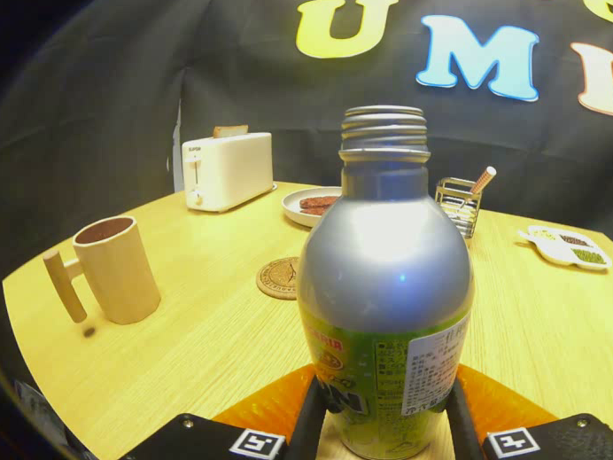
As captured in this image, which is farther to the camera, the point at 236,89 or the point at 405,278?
the point at 236,89

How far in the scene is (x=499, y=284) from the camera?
0.283 meters

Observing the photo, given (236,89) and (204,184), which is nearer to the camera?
(204,184)

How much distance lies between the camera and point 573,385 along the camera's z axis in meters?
0.124

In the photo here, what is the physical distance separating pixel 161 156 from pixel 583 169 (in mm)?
1426

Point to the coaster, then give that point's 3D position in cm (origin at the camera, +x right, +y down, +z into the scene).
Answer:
(277,278), at (-3.5, 6.4, 33.7)

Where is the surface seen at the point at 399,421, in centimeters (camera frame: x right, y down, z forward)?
(3.2, 9.0, 9.0)

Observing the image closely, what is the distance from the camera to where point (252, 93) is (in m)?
0.874

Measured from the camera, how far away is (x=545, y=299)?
24.0 cm

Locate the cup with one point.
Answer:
[116,268]

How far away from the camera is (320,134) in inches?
31.65

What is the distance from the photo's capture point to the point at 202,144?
1.791ft

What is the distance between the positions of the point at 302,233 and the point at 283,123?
0.550 m

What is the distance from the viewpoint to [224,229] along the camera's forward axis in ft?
1.683

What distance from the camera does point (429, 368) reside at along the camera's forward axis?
0.080 meters

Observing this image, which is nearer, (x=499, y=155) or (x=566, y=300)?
(x=566, y=300)

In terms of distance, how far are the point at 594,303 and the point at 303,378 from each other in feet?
1.162

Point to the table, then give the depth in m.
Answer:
(592,337), 0.163 m

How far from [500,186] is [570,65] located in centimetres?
47.2

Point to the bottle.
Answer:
(385, 276)

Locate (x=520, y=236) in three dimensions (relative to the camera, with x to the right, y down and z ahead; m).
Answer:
(0.371, 0.006, 0.409)
